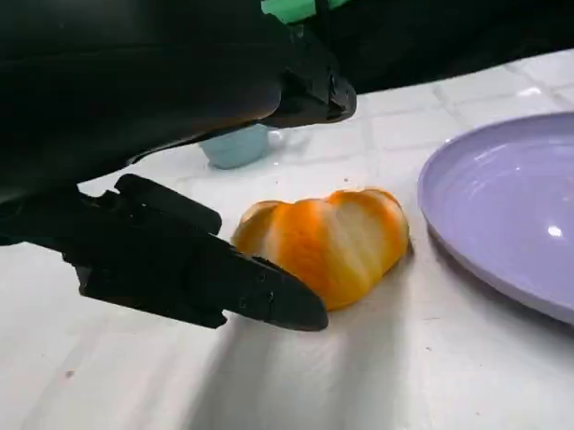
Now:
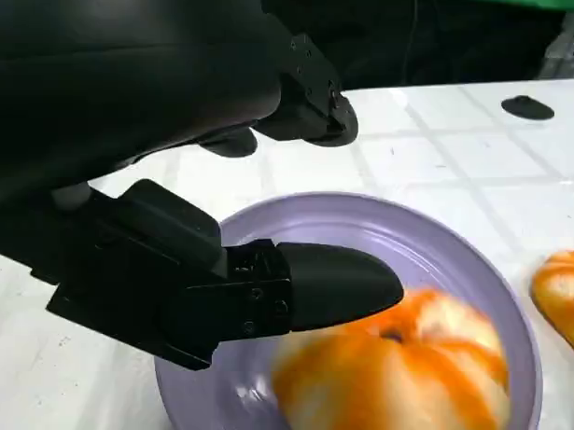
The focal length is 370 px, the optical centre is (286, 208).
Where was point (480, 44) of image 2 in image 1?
out of view
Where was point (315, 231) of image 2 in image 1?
[550, 152]
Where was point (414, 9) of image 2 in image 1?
out of view
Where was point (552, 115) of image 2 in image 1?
out of view
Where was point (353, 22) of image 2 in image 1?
[514, 6]
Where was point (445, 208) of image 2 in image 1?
out of view
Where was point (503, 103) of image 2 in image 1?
out of view
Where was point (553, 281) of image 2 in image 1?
out of view
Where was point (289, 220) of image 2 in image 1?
[517, 144]
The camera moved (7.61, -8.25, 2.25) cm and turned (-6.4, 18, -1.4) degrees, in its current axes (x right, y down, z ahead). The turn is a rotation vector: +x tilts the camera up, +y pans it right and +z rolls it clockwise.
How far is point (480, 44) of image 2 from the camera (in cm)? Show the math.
Same point in image 1: out of view, so can't triangulate
Estimated depth ≈ 67.1 cm
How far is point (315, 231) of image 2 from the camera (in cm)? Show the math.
Same point in image 1: (550, 152)
Lens distortion: small
With the camera's turn undone = (550, 152) rotated by (6.4, -18, 1.4) degrees = (408, 125)
Parallax in y = 125 − 231 = -106 px
Pixels from centre = 125 − 208 = -83 px
Depth = (focal length × move down − pixels from centre × move ahead) / parallax = (370 × (-8.25) − (-83) × 2.25) / (-106) = (-3052.5 − (-186.75)) / (-106) = -2865.75 / (-106) = 27.0 cm
